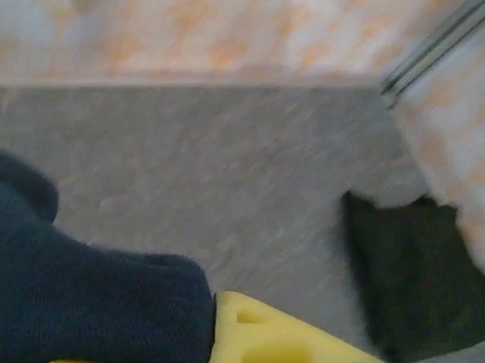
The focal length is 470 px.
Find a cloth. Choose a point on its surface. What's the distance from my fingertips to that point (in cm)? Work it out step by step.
Where the fingertips would meet: pixel (204, 321), depth ≈ 9.4 cm
Cloth: pixel (429, 302), depth ≈ 51.4 cm
Forward = object depth - fingertip depth = 51.4 - 9.4 = 42.0 cm
Right of the fingertips ≈ 25.6 cm
Down from the fingertips ≈ 13.6 cm
Distance = √(forward² + right² + down²) = √(42.0² + 25.6² + 13.6²) = 51.0 cm
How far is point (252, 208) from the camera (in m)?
0.540
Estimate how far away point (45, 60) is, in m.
0.526
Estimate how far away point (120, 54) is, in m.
0.556
